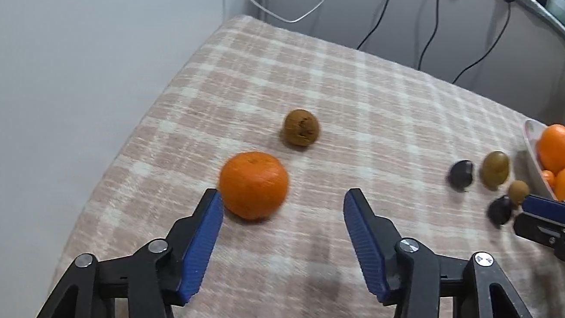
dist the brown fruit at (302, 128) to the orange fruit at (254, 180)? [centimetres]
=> 6.2
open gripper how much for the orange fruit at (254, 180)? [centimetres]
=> 3.8
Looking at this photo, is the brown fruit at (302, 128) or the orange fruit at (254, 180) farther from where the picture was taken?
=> brown fruit
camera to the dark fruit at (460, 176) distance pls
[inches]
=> 7.2
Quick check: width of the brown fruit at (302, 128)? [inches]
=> 1.0
